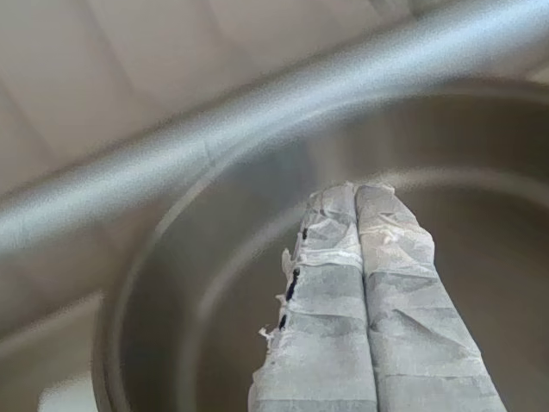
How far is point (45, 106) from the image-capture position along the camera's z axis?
399 millimetres

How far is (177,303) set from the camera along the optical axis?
0.358 meters

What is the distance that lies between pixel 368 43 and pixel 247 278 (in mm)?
209

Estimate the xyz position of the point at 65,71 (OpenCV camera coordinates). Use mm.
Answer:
(-140, -90, 392)

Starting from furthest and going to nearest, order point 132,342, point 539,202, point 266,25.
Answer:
point 266,25, point 539,202, point 132,342

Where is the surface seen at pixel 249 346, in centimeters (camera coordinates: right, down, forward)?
(-1.6, 9.4, 37.2)

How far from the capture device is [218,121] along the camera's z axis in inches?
16.45

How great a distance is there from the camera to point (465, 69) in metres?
0.505

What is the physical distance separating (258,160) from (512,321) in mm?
201

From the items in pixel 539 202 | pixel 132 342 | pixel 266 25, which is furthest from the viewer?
pixel 266 25

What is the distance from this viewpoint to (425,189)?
408 mm

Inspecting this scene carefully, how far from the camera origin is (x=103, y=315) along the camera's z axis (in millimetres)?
307

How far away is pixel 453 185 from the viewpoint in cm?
39.9

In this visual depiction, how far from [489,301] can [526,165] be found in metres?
0.096

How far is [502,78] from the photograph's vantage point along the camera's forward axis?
0.367 m

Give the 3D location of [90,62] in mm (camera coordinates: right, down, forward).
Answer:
(-124, -97, 394)

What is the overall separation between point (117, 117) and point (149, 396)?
0.700 ft

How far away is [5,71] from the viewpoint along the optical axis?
37.8 cm

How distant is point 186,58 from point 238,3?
5.4 cm

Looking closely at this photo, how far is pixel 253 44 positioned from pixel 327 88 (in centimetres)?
6.5

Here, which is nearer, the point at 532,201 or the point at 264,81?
the point at 532,201

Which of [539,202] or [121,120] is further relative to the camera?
[121,120]

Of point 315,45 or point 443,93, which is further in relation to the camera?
point 315,45
